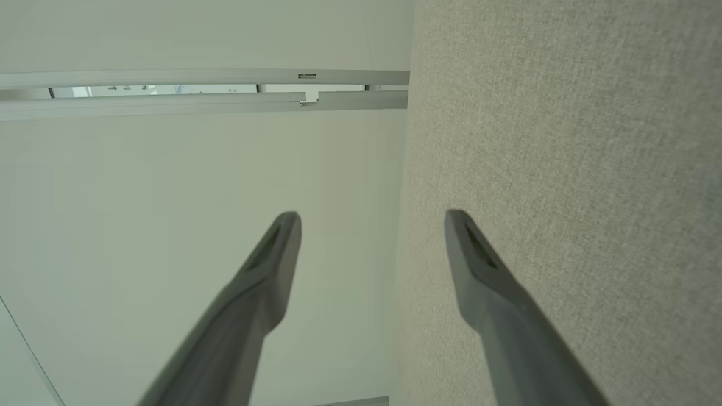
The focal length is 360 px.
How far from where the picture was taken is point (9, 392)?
98.1cm

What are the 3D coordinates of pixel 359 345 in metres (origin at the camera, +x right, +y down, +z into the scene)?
(-0.003, 0.421, 1.086)

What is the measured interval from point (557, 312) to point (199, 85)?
28.50 inches

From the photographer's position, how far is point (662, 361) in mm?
126

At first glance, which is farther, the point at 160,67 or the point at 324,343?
the point at 324,343

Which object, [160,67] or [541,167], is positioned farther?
[160,67]

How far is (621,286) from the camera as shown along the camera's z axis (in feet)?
0.461

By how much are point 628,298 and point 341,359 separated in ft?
3.513

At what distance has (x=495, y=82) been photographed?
0.213 meters

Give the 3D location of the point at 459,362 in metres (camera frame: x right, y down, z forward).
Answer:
(0.077, 0.125, 0.288)

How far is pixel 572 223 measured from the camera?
16.2cm

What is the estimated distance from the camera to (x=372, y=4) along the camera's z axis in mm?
671

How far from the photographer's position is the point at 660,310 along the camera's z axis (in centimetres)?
12.6

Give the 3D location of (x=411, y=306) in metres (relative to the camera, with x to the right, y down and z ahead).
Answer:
(0.059, 0.122, 0.433)

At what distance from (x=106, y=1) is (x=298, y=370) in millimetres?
1024

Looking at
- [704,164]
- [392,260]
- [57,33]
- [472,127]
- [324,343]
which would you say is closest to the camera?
[704,164]

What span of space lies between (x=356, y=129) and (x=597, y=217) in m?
0.664

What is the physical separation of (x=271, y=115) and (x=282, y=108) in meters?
0.029

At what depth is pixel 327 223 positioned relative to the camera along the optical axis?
88.4 cm

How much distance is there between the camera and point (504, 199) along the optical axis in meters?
0.211

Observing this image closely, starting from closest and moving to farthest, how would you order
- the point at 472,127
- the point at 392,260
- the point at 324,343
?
the point at 472,127
the point at 392,260
the point at 324,343

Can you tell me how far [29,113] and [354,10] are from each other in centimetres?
65.6
